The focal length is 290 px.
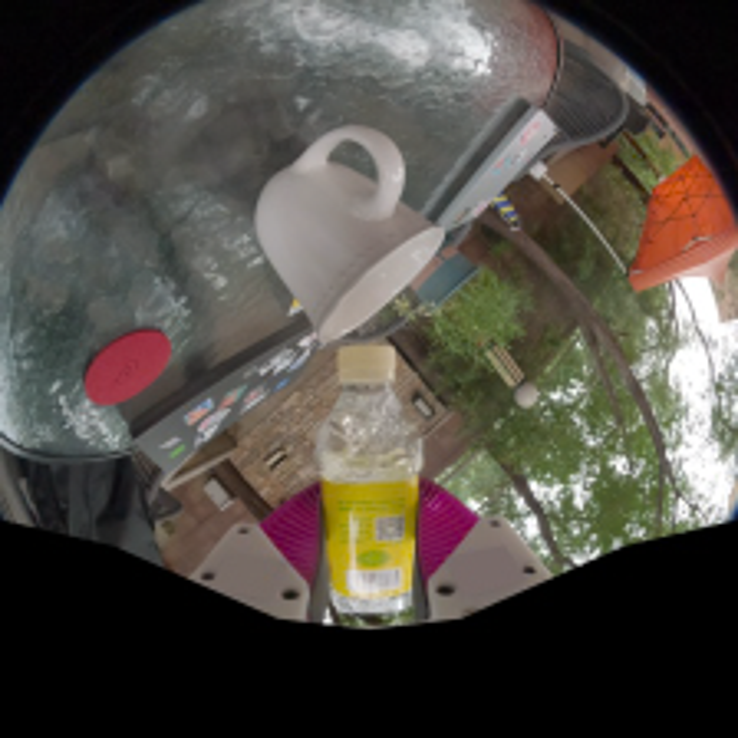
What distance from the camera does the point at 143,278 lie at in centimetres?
13.2

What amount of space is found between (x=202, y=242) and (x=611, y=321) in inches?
164.99

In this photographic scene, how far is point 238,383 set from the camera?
384 mm

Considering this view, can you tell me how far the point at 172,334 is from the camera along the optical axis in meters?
0.208

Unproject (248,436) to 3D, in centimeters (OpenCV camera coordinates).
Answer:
(-160.4, 91.4, 347.7)

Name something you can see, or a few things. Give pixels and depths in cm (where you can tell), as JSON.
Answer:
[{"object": "yellow label", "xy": [370, 502], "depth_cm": 11.2}, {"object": "looped handle", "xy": [393, 176]}]

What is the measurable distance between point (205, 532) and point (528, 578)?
5.032 meters

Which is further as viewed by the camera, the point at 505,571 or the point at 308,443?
the point at 308,443

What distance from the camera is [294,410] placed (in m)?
3.462

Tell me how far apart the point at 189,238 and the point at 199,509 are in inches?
188.08

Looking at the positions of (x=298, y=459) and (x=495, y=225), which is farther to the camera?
(x=298, y=459)

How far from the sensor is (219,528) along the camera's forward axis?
343.4 cm

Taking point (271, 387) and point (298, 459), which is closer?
point (271, 387)

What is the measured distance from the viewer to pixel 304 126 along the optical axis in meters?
0.128

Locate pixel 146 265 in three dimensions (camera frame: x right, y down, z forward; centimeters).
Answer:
(-13.8, -6.2, 12.7)

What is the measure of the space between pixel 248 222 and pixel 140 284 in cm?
8.9

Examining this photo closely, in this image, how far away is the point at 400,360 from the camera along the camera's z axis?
3452 mm

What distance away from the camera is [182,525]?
3471mm
